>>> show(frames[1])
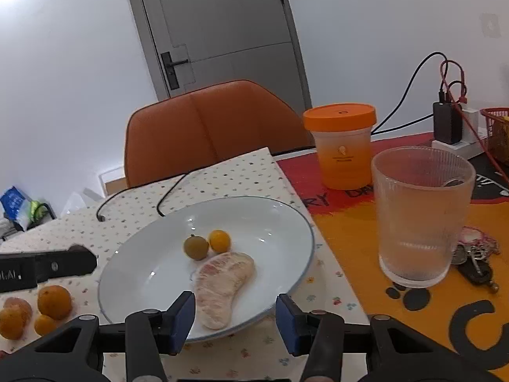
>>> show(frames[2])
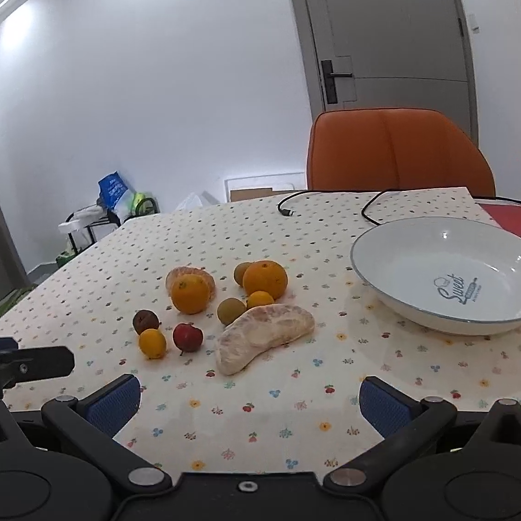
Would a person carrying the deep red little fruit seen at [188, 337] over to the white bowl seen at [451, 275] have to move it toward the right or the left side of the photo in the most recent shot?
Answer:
right
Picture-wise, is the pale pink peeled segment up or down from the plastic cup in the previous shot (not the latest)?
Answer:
down
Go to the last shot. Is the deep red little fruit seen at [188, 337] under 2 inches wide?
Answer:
yes
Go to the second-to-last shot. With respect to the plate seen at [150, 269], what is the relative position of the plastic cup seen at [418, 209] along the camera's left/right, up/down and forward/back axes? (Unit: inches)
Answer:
8.6 inches right, 2.3 inches up, 5.5 inches back
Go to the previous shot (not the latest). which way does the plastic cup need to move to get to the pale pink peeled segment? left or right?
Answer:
left
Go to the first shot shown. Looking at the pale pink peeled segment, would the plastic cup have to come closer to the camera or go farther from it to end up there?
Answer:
farther
